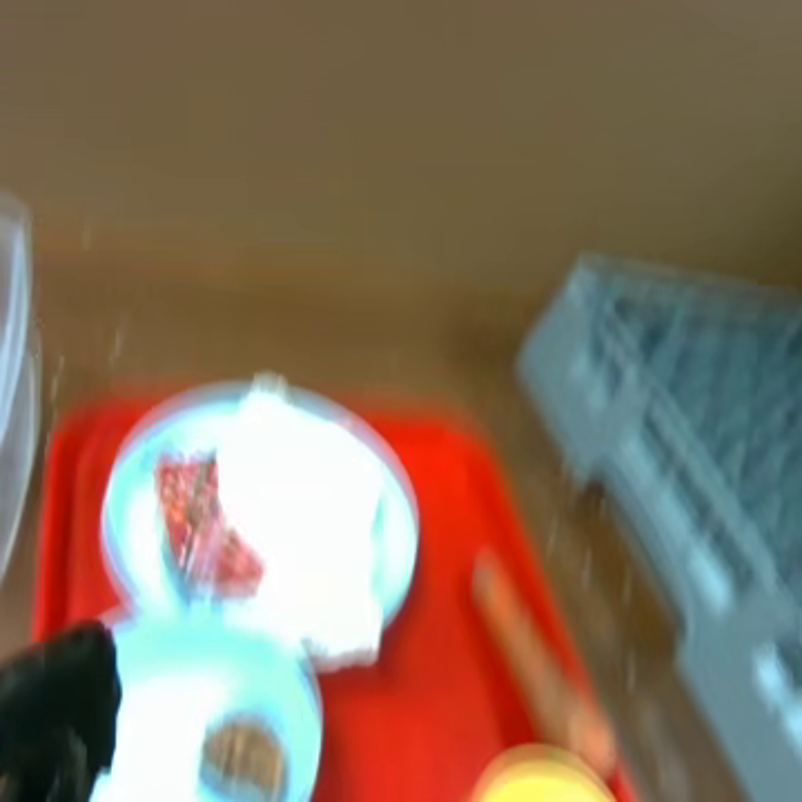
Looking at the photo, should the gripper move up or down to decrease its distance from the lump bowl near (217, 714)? down
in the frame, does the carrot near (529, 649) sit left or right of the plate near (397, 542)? right
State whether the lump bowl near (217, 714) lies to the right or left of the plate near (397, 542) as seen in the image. left
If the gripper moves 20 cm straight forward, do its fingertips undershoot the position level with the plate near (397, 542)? yep
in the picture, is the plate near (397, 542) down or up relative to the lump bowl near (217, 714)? up
